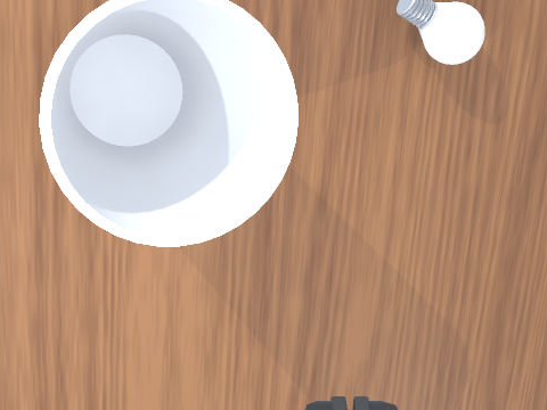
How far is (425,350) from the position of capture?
1.246 feet

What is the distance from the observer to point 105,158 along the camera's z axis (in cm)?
25.5

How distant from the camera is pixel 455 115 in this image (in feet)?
1.135

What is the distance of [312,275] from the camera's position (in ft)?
1.114

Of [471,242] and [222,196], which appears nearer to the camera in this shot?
[222,196]

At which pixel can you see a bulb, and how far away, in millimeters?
(446, 29), 302 millimeters

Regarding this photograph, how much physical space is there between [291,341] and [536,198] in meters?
0.169

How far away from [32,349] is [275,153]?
0.533 ft

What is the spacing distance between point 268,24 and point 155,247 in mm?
116

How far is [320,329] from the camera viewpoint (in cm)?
35.0

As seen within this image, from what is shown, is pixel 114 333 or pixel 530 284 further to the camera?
pixel 530 284

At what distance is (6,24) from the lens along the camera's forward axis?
26.0 centimetres

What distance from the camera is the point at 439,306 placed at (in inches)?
14.77

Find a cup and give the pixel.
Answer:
(169, 119)

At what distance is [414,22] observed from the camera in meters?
0.307

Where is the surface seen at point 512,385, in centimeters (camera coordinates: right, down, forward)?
(15.3, 11.6, 41.3)

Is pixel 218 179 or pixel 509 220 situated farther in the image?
pixel 509 220

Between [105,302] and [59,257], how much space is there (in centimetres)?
3.0

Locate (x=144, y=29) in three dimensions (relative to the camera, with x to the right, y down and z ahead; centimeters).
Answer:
(-5.0, -6.8, 25.2)
